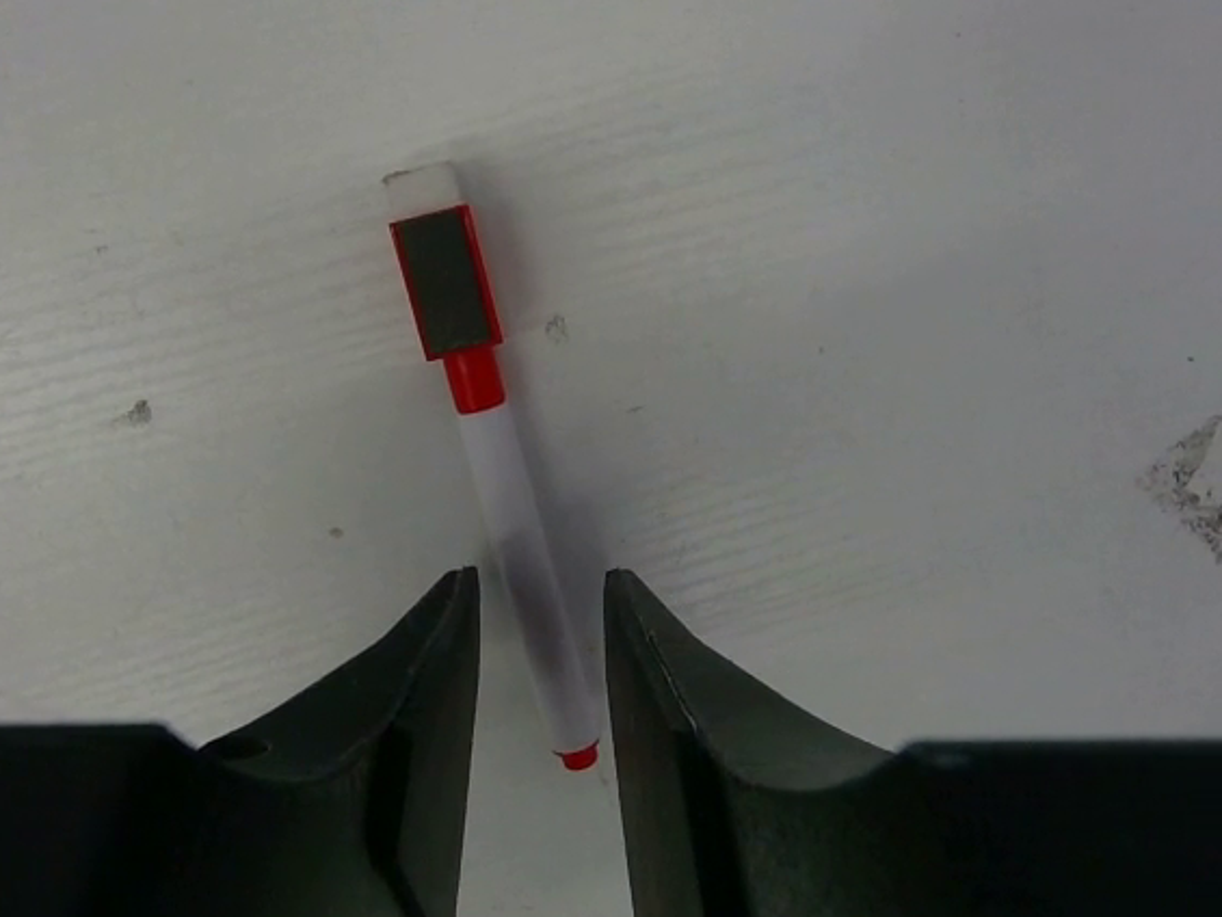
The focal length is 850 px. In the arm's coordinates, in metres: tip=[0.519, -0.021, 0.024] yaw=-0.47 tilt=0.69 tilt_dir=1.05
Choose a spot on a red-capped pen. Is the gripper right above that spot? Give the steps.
Red-capped pen: pixel (511, 492)
Where the gripper would land: (538, 532)
Gap right in the picture ≈ -0.004 m
Gap up in the picture ≈ 0.008 m
Picture right, in the arm's axes = (cos(yaw), sin(yaw)) = (cos(-0.47), sin(-0.47)) = (0.892, -0.453)
Picture up, in the arm's axes = (-sin(yaw), cos(yaw)) = (0.453, 0.892)
Move = gap right * picture right + gap up * picture up = -0.004 * (0.892, -0.453) + 0.008 * (0.453, 0.892) = (0.000, 0.009) m
Goal = tip + move = (0.519, -0.021) + (0.000, 0.009) = (0.519, -0.012) m
Length of the move = sqrt(0.000^2 + 0.009^2) = 0.009 m
Lined up (within 0.02 m)? 0.009 < 0.02, so yes
